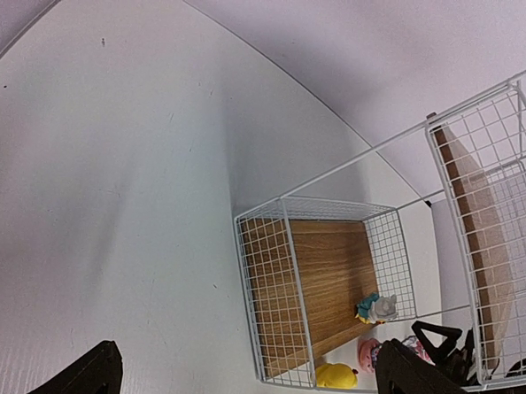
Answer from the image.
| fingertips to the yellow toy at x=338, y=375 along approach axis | 14.9 cm |
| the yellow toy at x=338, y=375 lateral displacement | right: 11.4 cm |
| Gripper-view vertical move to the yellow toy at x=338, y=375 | down |
